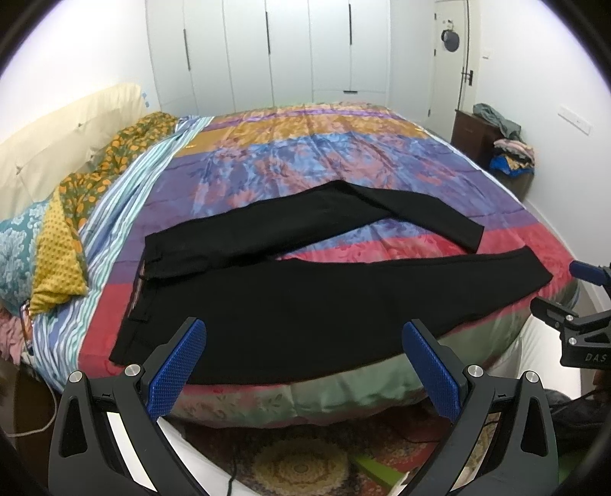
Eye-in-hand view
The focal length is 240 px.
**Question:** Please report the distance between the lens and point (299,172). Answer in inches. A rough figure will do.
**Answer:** The depth is 27 in.

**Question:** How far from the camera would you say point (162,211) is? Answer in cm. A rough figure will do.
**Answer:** It's about 58 cm away.

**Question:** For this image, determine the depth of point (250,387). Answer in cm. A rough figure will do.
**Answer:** The depth is 27 cm.

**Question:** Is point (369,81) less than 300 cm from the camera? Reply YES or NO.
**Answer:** YES.

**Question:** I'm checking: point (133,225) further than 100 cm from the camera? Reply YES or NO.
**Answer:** NO.

